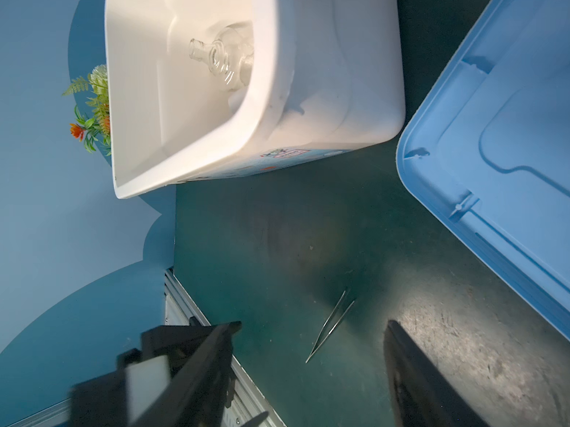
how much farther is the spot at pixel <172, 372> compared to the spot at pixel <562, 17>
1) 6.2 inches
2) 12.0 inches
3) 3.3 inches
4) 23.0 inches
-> 3
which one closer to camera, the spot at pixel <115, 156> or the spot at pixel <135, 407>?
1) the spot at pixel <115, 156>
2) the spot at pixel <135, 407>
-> 2
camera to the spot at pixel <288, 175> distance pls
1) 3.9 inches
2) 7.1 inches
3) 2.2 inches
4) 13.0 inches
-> 4
